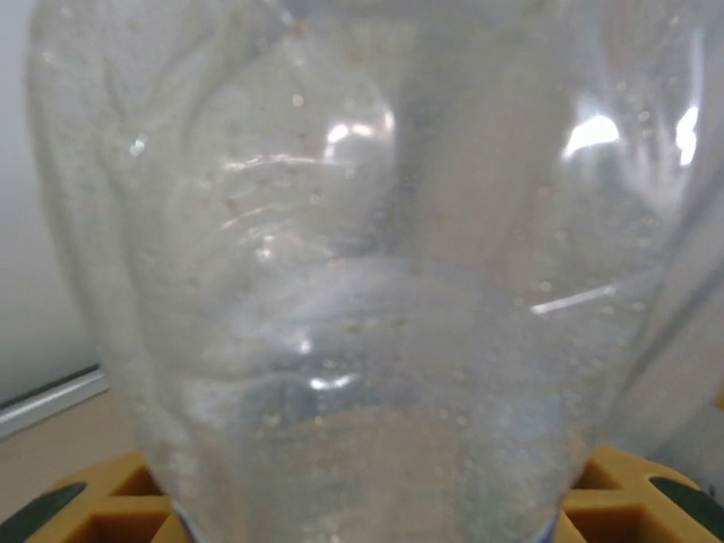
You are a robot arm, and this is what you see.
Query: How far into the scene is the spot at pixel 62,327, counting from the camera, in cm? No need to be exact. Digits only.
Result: 61
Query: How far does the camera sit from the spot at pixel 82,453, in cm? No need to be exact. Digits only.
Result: 53
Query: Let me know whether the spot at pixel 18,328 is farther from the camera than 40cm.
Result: yes
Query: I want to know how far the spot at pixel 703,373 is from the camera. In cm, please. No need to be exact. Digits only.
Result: 69
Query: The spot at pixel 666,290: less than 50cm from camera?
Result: no
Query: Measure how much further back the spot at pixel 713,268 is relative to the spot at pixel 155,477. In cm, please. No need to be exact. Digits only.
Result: 57
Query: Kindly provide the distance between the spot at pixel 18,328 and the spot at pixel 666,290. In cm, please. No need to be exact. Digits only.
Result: 94
